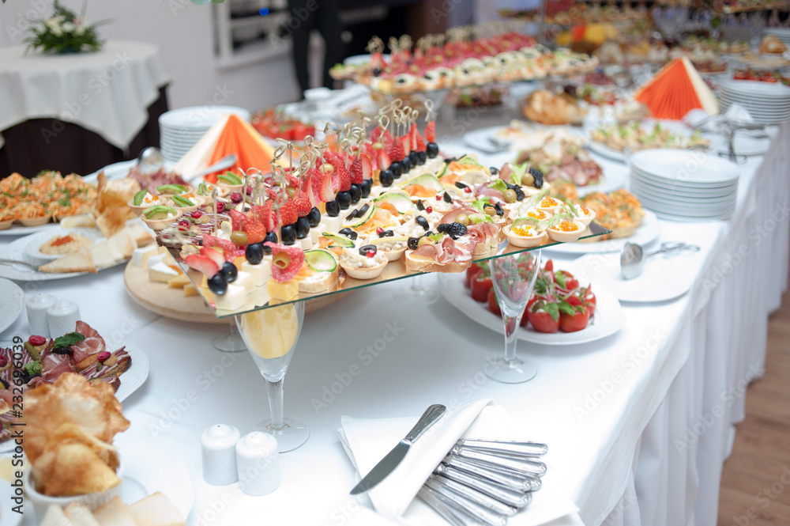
- the champagne flute @ (275, 363) len (millimetres): 174
- the dinner knife @ (399, 450) est. width (millimetres): 17
- the appetizer platter @ (543, 308) actual length (millimetres): 279
- the white plate @ (493, 322) actual length (millimetres): 276
